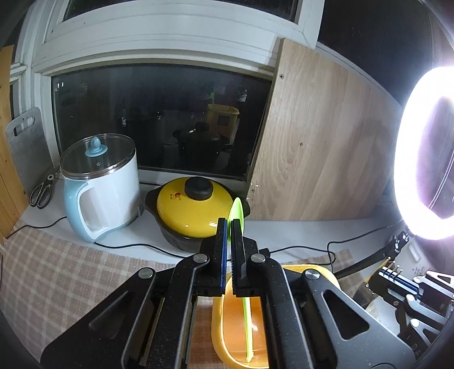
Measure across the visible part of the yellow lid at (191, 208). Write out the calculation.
Actual span ≈ 10.1 cm
Edge pixels: (183, 235), (202, 177)
Span in the image = √((202 - 183)² + (235 - 177)²) = 61 px
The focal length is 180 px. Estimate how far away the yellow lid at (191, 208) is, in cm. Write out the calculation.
Depth = focal length · actual span / span in the image = 180 · 10.1 / 61 = 29.8 cm
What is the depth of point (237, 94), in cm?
36.6
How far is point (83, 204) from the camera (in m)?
0.209
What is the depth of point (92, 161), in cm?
23.5
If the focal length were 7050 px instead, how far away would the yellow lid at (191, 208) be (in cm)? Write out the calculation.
Depth = focal length · actual span / span in the image = 7050 · 10.1 / 61 = 1167.3 cm
